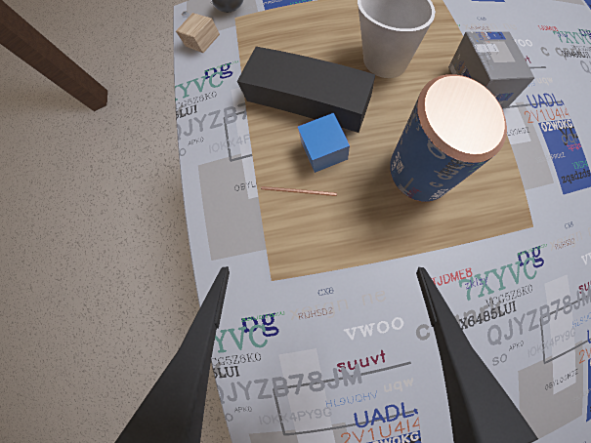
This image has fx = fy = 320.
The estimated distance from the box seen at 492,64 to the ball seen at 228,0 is 31.2 cm.
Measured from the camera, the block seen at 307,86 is 28.5 cm away.
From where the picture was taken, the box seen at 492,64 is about 24.3 cm away.
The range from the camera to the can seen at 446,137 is 18.1 cm.
